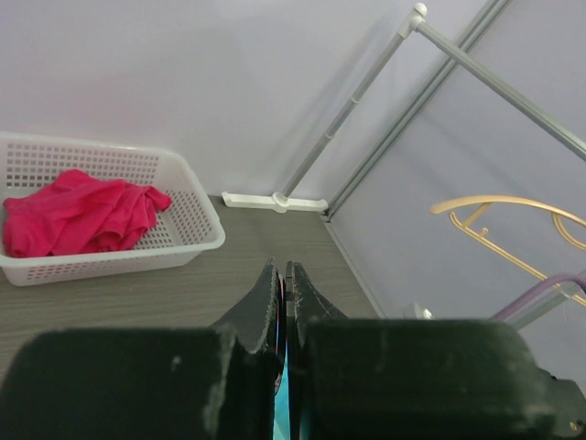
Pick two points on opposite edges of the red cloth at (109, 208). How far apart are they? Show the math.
True span ≈ 27.1 cm
Edges: (7, 217), (169, 203)
Span in pixels = √((169 - 7)² + (217 - 203)²) = 163 px
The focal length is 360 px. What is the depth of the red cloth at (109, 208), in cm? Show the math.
Depth = focal length × true span / span in pixels = 360 × 27.1 / 163 = 59.9 cm
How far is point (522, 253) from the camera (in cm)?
76.4
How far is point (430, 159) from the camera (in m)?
0.936
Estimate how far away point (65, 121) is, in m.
0.620
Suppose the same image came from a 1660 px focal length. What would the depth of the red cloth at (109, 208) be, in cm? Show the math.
Depth = focal length × true span / span in pixels = 1660 × 27.1 / 163 = 276.0 cm
